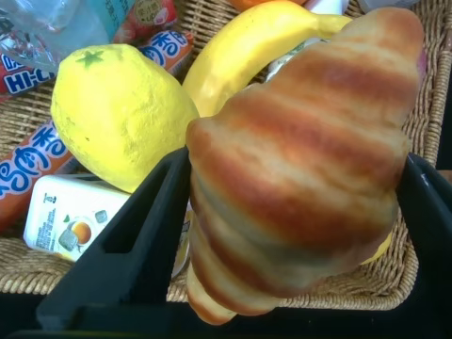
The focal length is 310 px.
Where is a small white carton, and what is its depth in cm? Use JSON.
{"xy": [64, 218], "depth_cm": 15.8}
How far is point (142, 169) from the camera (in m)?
0.135
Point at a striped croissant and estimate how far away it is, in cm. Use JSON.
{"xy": [298, 179], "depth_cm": 8.5}
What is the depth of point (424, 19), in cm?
25.7
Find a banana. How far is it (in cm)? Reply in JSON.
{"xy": [251, 42], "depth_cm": 19.4}
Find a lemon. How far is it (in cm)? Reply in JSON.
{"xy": [121, 112], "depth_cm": 12.4}
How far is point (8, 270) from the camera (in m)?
0.146
